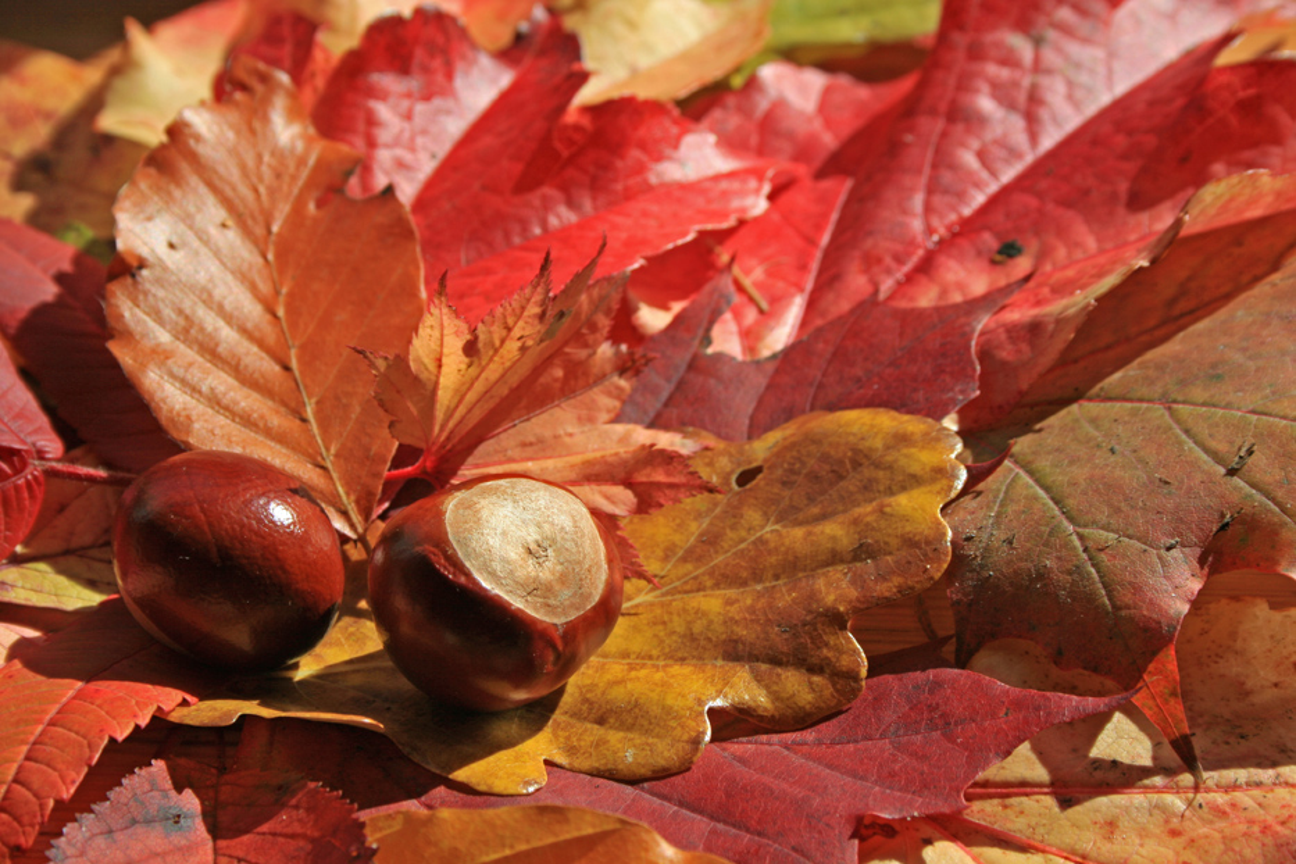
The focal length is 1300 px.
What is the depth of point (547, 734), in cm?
16.9
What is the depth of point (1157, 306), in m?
0.21
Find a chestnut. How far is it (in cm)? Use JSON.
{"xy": [495, 589], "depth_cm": 15.8}
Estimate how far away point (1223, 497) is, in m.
0.18
